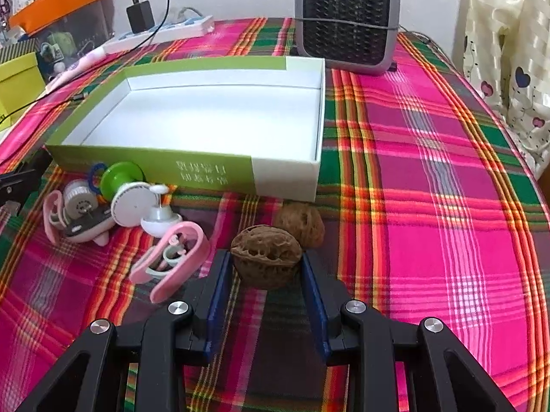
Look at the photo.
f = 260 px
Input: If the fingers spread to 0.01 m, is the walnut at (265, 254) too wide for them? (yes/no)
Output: yes
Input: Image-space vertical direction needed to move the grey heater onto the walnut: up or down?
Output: down
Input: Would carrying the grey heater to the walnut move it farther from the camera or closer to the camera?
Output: closer
